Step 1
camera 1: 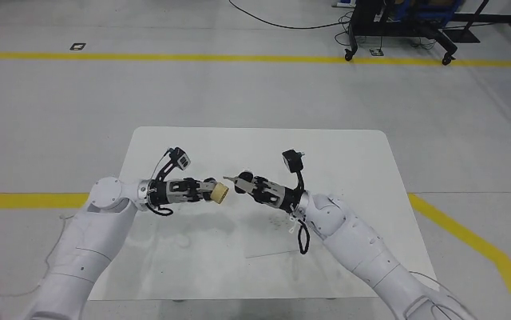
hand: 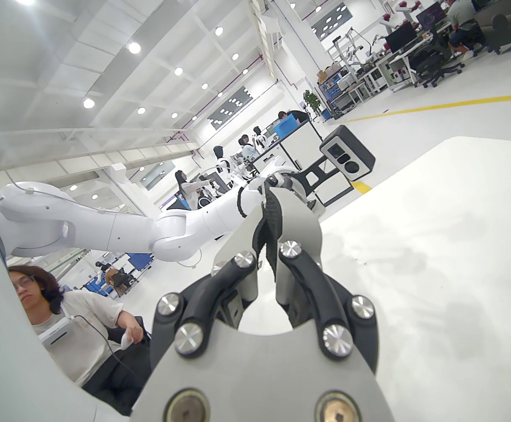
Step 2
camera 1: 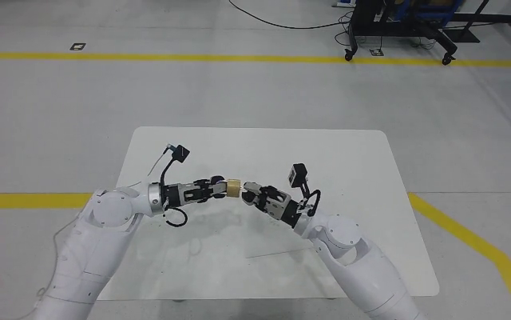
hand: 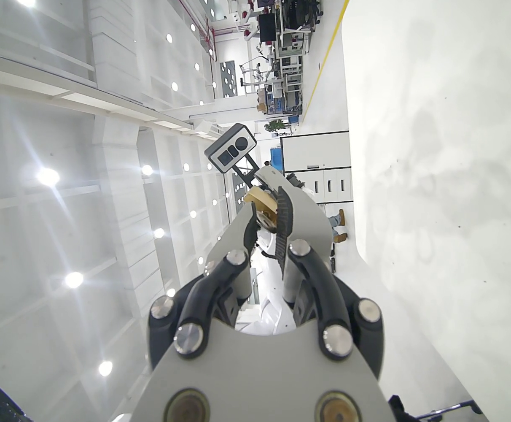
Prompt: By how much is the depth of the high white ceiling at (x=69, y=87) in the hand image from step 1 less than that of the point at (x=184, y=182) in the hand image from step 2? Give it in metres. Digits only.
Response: 2.13

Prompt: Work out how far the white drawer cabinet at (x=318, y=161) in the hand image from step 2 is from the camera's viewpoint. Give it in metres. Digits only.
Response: 1.91

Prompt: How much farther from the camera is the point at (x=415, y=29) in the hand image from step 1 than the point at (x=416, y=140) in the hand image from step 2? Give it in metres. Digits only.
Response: 2.87

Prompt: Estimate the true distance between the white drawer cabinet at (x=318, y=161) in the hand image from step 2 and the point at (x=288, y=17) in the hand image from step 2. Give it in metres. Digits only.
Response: 3.31

